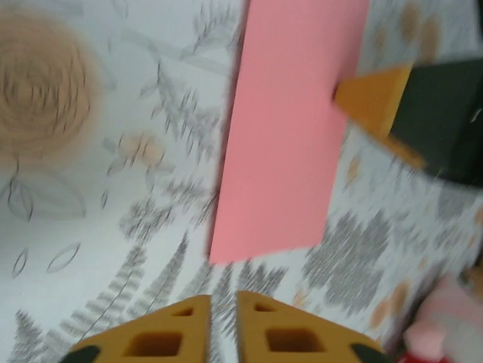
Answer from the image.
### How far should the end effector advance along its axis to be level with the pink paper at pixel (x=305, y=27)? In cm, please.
11.8 cm

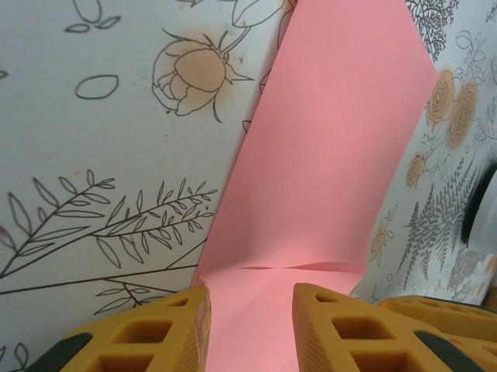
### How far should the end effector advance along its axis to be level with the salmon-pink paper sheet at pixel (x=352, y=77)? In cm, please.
4.3 cm

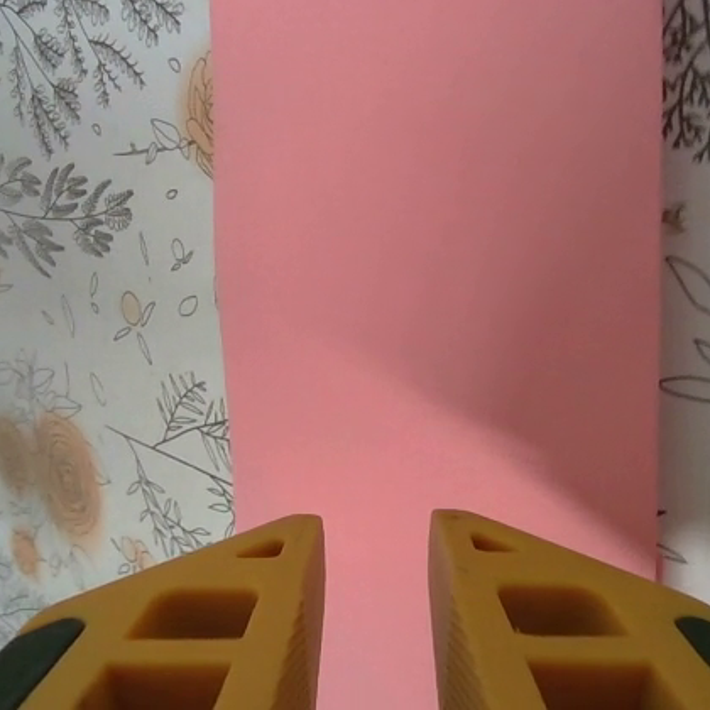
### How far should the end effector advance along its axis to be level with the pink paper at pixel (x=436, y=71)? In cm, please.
4.7 cm

